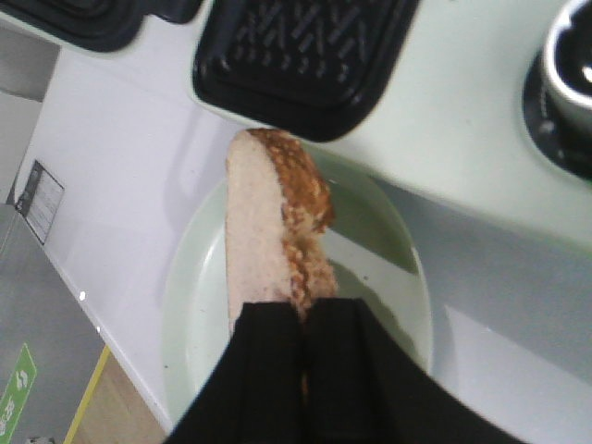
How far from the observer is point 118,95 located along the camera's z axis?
45.2cm

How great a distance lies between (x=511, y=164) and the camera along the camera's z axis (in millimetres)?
129

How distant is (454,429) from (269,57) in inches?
7.15

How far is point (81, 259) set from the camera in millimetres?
435

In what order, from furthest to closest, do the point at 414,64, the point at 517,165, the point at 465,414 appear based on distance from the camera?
1. the point at 414,64
2. the point at 517,165
3. the point at 465,414

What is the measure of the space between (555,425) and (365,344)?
10.9cm

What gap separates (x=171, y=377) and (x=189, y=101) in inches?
8.18

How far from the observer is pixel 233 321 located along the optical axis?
160mm

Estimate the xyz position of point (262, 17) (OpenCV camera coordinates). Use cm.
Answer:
(-1.5, -9.6, 22.6)

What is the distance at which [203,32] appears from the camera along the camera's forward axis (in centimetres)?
25.3

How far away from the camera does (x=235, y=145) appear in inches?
6.36

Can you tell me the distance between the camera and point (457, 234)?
19.6cm

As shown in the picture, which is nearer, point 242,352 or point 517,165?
point 242,352

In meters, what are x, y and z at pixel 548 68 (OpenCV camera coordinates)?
(0.059, -0.033, 0.106)

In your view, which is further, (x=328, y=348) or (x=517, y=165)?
(x=517, y=165)

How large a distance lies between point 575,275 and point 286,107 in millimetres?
127

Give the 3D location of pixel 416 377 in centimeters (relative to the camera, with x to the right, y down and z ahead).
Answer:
(2.3, 3.1, 8.5)

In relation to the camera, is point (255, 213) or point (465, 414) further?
point (255, 213)

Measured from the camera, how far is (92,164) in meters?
0.465

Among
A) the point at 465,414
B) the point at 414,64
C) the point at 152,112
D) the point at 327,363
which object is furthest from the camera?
the point at 152,112

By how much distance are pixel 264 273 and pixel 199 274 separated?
174 mm

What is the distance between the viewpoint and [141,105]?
417 millimetres

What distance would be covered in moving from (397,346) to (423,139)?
7.7cm
